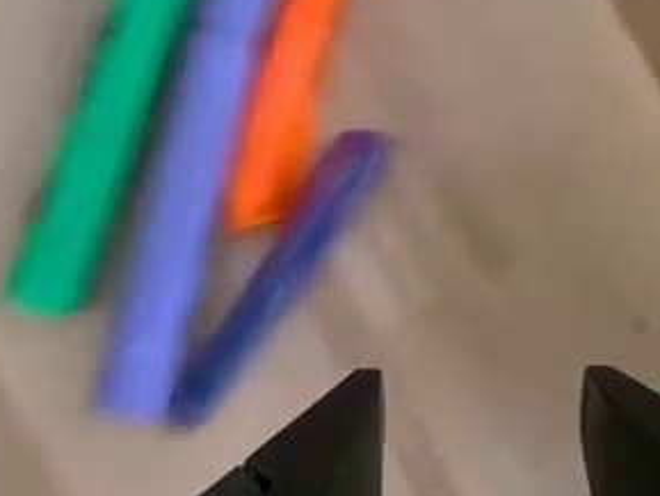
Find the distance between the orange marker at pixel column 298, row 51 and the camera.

17.1 cm or so.

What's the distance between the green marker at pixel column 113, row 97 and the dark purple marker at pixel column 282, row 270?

Somewhere around 5.4 cm.

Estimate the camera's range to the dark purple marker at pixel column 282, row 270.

It's roughly 17.6 cm from the lens.

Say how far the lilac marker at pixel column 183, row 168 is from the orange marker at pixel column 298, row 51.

Roughly 3.7 cm.

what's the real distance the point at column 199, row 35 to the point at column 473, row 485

Looks like 12.4 cm.

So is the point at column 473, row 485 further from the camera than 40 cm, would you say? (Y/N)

N

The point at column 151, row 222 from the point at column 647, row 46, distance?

The distance is about 12.0 cm.

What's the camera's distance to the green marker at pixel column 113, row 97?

The camera is 17.3 cm from the green marker at pixel column 113, row 97.

